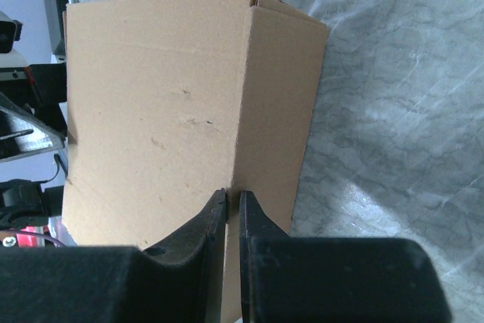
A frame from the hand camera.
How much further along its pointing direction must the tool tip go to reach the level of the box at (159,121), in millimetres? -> about 50 mm
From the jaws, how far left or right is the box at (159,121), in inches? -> left 1.9 in
